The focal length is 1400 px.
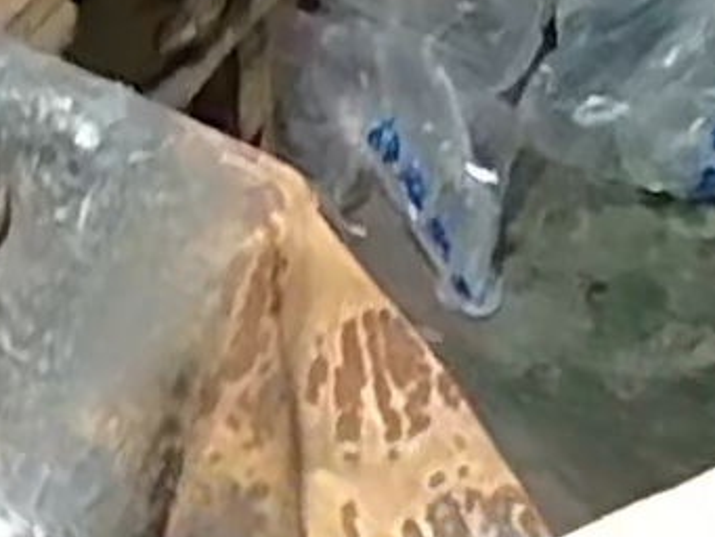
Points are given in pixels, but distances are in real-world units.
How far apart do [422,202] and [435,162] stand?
0.04 m

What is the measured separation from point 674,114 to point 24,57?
2.681 ft

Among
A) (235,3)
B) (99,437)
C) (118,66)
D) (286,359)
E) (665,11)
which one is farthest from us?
(665,11)

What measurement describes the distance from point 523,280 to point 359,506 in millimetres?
817

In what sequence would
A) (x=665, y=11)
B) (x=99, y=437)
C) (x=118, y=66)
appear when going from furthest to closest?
(x=665, y=11) > (x=118, y=66) > (x=99, y=437)

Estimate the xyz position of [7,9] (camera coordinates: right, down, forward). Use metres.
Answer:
(-0.204, -0.151, 0.812)

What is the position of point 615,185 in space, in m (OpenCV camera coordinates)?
(0.257, -0.082, 1.440)

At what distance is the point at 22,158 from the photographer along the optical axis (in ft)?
2.12

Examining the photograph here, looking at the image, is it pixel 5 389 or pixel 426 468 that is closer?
pixel 5 389

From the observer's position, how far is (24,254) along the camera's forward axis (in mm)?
604

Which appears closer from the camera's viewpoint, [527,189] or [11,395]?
[11,395]

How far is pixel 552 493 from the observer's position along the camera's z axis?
3.715 feet

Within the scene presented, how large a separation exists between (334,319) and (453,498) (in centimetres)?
9.6

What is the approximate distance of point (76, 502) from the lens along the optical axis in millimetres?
507

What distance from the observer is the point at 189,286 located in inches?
22.88

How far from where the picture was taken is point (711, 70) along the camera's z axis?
4.419ft

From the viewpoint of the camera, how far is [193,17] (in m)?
1.11

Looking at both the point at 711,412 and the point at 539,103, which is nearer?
the point at 711,412

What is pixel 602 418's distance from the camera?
4.065 feet

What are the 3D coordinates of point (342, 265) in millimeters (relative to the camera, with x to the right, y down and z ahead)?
(-7, -1, 626)

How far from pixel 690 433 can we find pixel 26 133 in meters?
0.75

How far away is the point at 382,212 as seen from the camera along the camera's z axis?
1.44m

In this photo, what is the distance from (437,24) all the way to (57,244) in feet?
3.01
